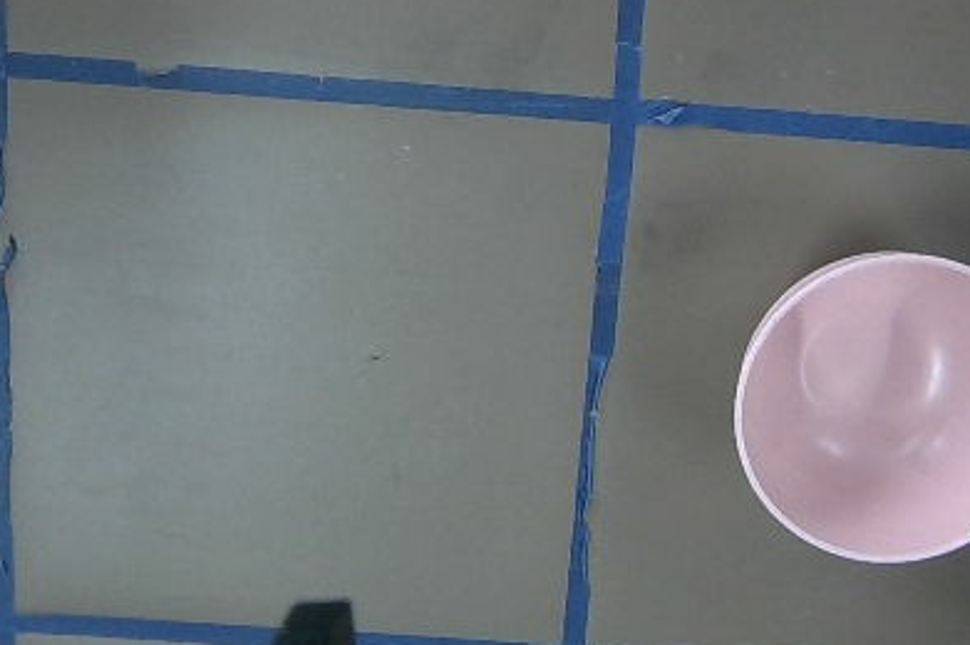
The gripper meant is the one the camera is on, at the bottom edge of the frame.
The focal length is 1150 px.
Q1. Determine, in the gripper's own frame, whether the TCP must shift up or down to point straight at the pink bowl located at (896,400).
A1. down

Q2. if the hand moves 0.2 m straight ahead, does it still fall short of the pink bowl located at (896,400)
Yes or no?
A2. yes

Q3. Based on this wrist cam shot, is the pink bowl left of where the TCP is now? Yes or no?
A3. no

